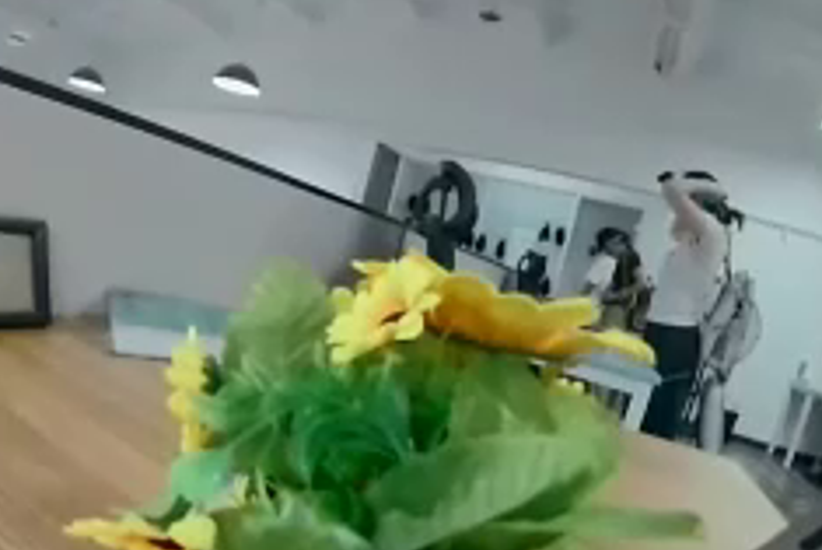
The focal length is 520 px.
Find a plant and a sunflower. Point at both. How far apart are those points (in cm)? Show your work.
Plant: at (393, 415), depth ≈ 12.7 cm
Sunflower: at (393, 310), depth ≈ 13.2 cm
Gap in the image plane ≈ 2.6 cm
Depth gap = 13.2 - 12.7 = 0.5 cm
Total distance = √(gap in the image plane² + depth gap²) = √(2.6² + 0.5²) = 2.6 cm
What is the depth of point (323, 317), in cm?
14.7
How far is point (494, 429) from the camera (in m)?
0.133
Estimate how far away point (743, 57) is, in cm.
379.2
